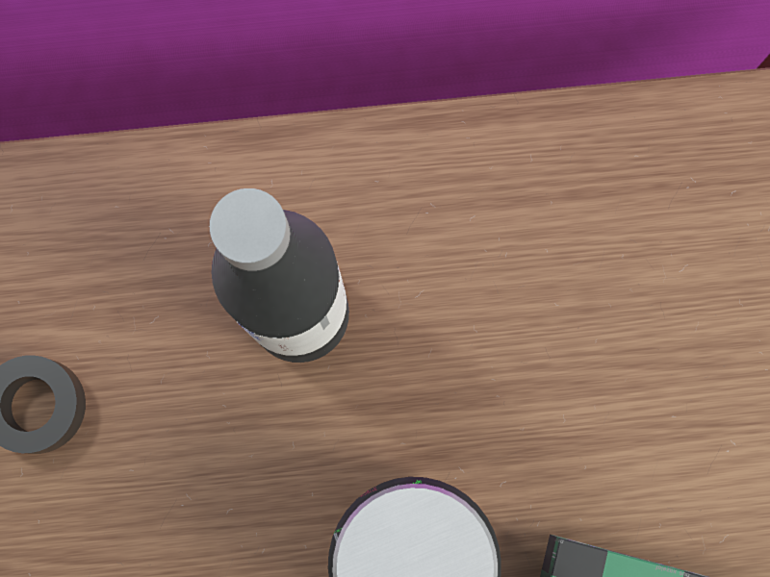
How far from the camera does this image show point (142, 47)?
2.668 feet

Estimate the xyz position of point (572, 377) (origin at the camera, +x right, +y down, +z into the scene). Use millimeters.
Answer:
(112, 53, 643)

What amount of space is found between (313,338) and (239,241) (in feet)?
0.496

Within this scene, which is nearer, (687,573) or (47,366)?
(687,573)

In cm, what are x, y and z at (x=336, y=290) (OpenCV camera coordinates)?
(-2.4, 0.1, 52.9)

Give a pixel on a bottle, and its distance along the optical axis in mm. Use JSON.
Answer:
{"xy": [277, 276], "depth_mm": 460}

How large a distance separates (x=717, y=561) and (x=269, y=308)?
31.6cm

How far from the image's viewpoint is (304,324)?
0.513m

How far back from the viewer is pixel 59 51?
80.5 cm

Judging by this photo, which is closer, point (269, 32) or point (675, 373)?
point (675, 373)

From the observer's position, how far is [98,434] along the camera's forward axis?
25.20 inches

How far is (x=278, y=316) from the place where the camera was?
497mm

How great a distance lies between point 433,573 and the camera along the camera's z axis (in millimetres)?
499

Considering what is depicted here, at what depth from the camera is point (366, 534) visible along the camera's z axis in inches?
19.80

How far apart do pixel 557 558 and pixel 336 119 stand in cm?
29.4

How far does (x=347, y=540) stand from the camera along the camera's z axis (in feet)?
1.648

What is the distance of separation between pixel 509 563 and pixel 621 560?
69mm

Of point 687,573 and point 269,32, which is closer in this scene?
point 687,573
